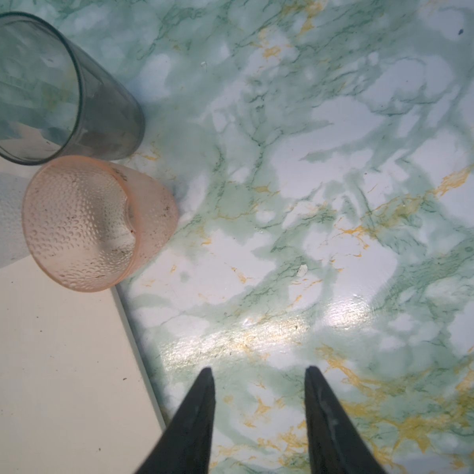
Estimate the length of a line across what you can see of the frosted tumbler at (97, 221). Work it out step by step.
Real size ≈ 7.4 cm
Opposite edges: (78, 290), (114, 163)
Size in pixels = √((114 − 78)² + (290 − 163)²) = 132 px
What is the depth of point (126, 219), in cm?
22.5
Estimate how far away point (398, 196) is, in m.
0.201
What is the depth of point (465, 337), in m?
0.209
